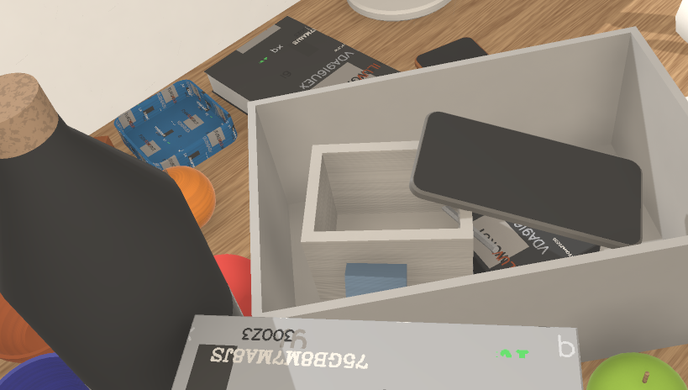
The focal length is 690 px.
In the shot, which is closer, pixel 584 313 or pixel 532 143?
pixel 584 313

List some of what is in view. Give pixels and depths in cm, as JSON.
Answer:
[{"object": "tray", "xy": [176, 127], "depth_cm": 71.2}, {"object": "phone", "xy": [529, 181], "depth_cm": 46.0}, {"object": "bin", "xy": [377, 203], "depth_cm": 54.3}]

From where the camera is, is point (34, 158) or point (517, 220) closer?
point (34, 158)

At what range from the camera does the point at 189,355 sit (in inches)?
11.93

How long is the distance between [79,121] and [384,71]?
0.501m

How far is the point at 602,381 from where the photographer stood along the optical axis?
41.9 cm

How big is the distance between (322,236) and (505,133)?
14.7cm

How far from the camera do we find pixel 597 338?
0.456 m

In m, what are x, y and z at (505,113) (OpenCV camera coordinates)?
(0.132, -0.066, 0.564)

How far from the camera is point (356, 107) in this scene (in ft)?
1.779

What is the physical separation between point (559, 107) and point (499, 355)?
13.23 inches

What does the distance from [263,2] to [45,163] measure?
873mm

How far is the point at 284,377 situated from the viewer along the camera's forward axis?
288mm

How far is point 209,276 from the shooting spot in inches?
13.11

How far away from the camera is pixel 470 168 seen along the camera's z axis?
462 mm

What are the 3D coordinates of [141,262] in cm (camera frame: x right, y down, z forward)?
(-8.4, 2.8, 28.6)

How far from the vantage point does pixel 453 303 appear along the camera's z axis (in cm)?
40.6

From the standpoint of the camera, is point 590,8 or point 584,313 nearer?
point 584,313
